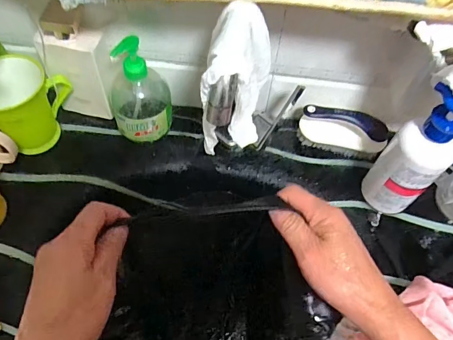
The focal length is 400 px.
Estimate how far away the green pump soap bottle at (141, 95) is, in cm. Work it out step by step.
Opposite edges: (133, 35), (144, 142)
Real span across the line of sight ≈ 15.4 cm
Apparent span = √((144 − 133)² + (142 − 35)²) = 108 px
Distance from the camera = focal length × real span / apparent span = 400 × 15.4 / 108 = 57.0 cm
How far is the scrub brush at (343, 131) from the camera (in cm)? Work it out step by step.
Opposite edges: (298, 120), (387, 142)
Real span across the line of sight ≈ 14.2 cm
Apparent span = √((387 − 298)² + (142 − 120)²) = 92 px
Distance from the camera = focal length × real span / apparent span = 400 × 14.2 / 92 = 61.7 cm
